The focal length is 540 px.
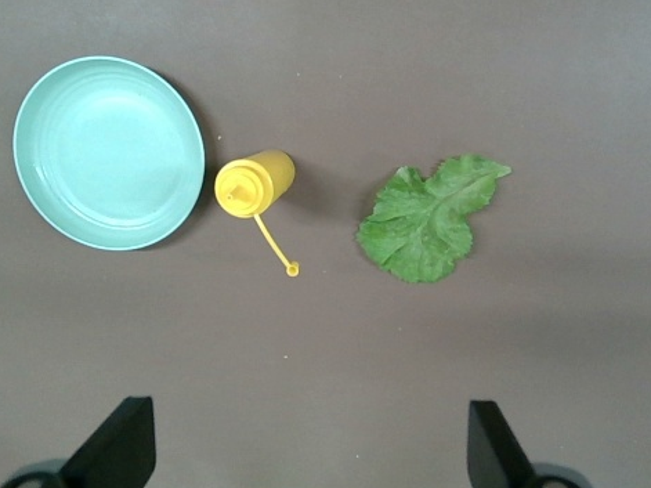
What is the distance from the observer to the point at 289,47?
53.3cm

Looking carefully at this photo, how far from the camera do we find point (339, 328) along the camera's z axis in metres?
0.608

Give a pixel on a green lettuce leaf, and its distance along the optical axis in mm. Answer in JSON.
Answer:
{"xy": [433, 219], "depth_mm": 552}

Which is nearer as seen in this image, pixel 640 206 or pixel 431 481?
pixel 640 206

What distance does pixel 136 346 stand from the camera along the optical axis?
0.633 metres

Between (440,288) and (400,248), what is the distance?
0.067 metres

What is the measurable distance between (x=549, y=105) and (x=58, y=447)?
0.691 metres

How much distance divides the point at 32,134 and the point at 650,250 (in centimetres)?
66.3

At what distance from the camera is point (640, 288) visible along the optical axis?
566 mm

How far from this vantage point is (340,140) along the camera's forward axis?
0.554 metres

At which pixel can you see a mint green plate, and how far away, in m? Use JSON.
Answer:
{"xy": [108, 152], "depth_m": 0.571}

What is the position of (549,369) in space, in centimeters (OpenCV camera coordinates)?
(25.4, 14.2, 59.9)

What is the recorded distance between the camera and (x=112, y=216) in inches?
23.09

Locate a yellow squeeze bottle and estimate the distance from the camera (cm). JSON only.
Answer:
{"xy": [252, 187], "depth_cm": 41.8}

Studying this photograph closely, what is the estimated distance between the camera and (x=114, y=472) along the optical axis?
13.0 cm

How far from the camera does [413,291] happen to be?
0.589m

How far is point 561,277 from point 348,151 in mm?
268

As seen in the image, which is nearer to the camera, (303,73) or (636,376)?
(303,73)

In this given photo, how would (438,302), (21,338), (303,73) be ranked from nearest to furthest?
(303,73)
(438,302)
(21,338)

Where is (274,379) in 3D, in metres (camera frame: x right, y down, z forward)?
(-0.058, 0.156, 0.630)
